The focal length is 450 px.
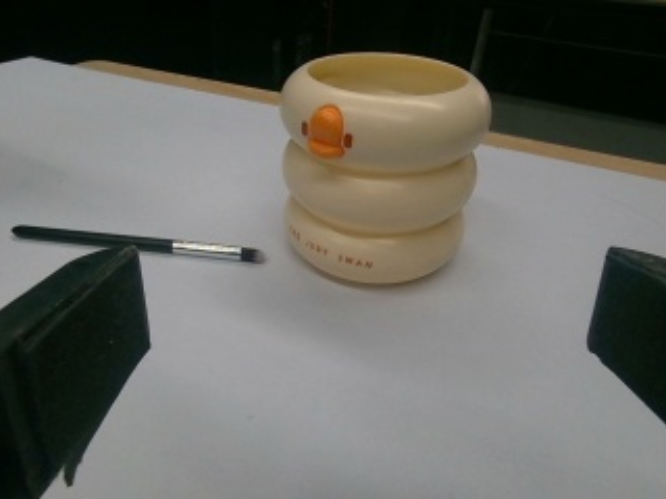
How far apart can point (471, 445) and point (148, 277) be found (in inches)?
6.97

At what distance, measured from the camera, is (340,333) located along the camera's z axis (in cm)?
21.3

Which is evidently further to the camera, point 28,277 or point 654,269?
point 28,277

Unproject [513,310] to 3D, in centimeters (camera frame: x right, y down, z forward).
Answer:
(9.1, 3.1, 23.0)

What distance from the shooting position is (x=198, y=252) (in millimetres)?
258

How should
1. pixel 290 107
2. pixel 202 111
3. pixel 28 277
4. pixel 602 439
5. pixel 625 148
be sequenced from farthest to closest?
pixel 625 148, pixel 202 111, pixel 28 277, pixel 290 107, pixel 602 439

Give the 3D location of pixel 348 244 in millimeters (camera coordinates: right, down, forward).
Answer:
(8, -3, 220)

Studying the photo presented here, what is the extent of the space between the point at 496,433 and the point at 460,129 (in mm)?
125

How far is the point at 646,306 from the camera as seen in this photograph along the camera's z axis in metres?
0.08

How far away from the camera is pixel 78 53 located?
4.668 feet

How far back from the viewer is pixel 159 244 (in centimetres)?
25.8

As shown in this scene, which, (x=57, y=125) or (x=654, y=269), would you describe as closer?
(x=654, y=269)

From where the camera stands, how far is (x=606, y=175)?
1.208 ft

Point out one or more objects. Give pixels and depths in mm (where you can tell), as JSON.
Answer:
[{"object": "brush", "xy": [140, 242]}, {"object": "cup", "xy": [386, 165], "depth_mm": 196}]

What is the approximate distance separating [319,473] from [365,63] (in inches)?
8.17

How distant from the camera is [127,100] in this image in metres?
0.47

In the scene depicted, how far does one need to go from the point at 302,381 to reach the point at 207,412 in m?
0.04

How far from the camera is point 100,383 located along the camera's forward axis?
7.4 centimetres
